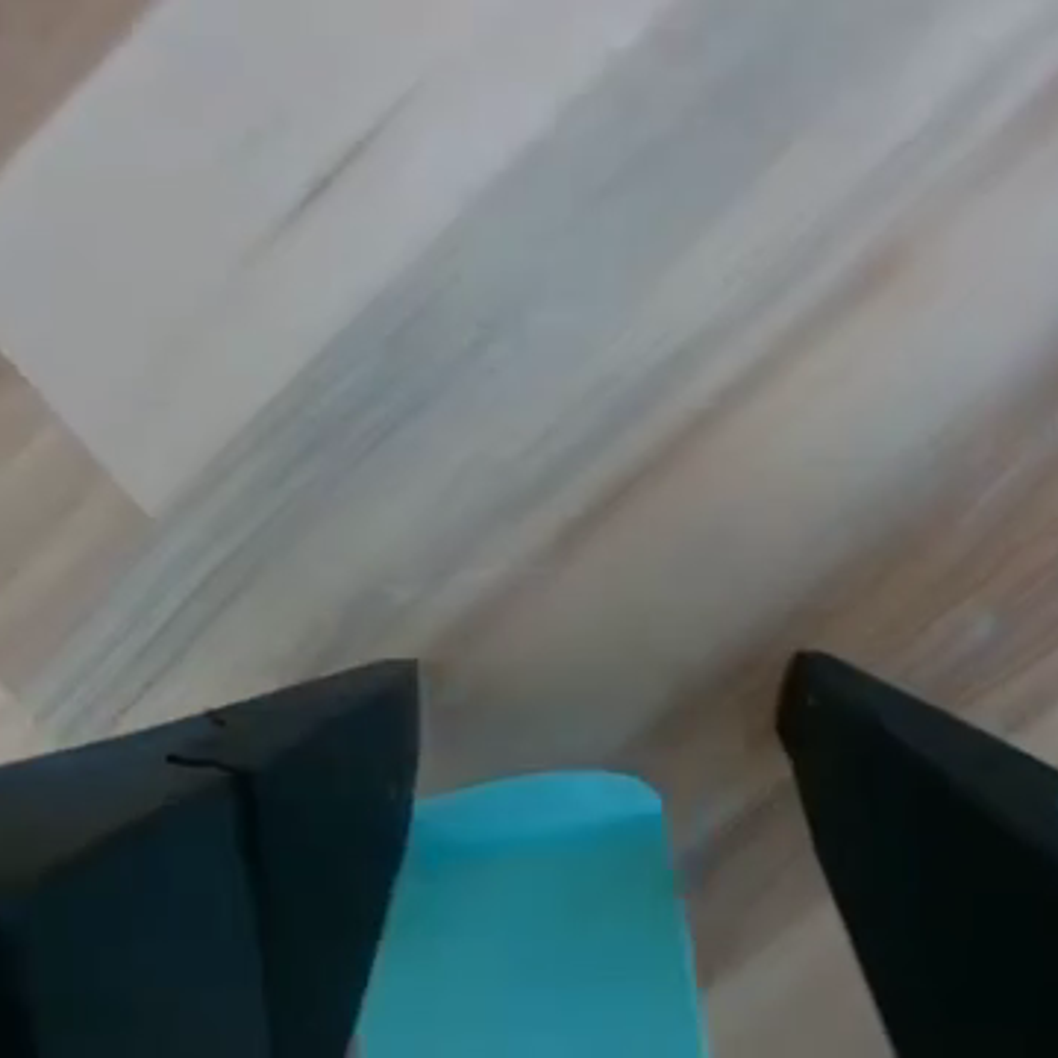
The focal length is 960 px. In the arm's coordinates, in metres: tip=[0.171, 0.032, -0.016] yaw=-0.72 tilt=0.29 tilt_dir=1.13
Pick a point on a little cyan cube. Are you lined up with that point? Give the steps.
Little cyan cube: pixel (539, 903)
Going straight down, the gripper lands at: (606, 699)
Error right in the picture ≈ -0.008 m
Error up in the picture ≈ -0.023 m
Picture right, in the arm's axes = (cos(yaw), sin(yaw)) = (cos(-0.72), sin(-0.72)) = (0.752, -0.659)
Picture up, in the arm's axes = (-sin(yaw), cos(yaw)) = (0.659, 0.752)
Move = error right × picture right + error up × picture up = -0.008 × (0.752, -0.659) + (-0.023) × (0.659, 0.752) = (-0.021, -0.012) m
Target = tip + move = (0.171, 0.032) + (-0.021, -0.012) = (0.150, 0.020) m
Distance to move = √((-0.021)² + (-0.012)²) = 0.024 m
Lined up (within 0.02 m)? 0.024 ≥ 0.02, so no
